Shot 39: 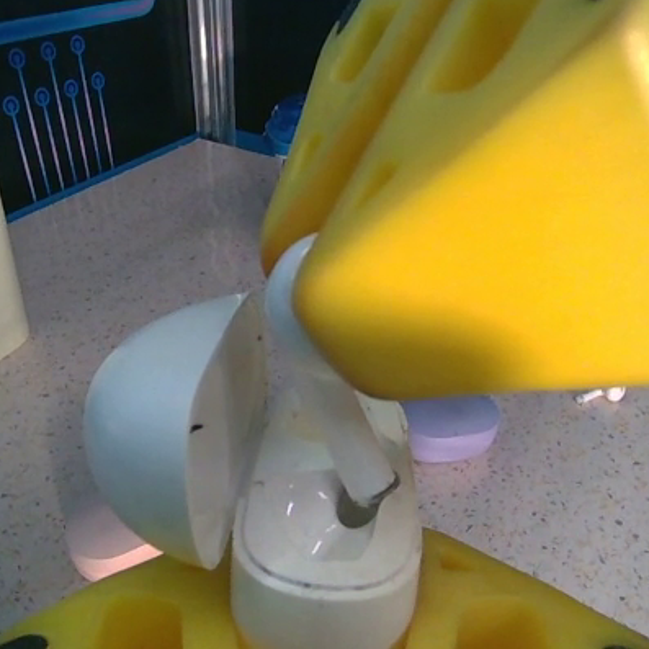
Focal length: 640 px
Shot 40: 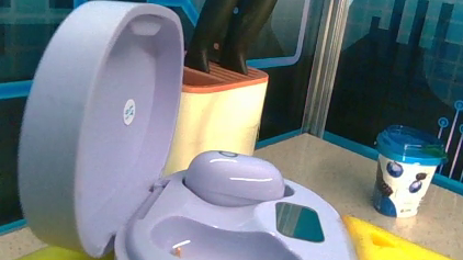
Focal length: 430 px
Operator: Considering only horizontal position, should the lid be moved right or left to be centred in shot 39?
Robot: Right
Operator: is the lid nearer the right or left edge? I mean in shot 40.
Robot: Left
